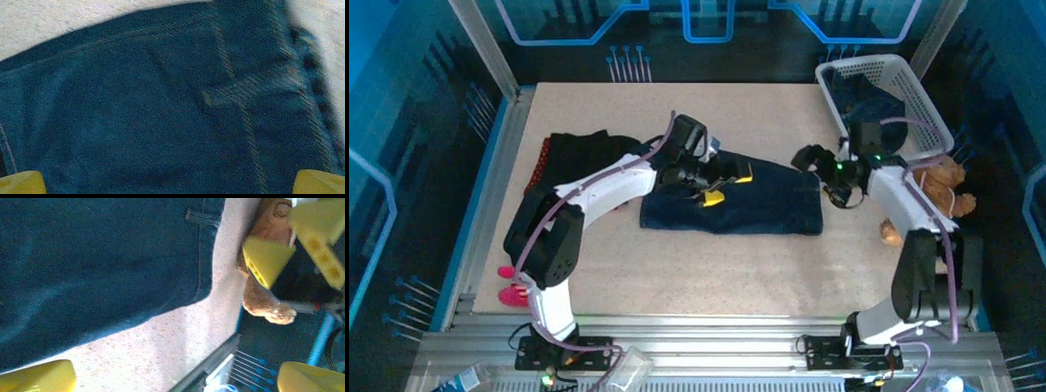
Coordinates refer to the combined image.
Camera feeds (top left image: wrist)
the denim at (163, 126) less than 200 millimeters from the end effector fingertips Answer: Yes.
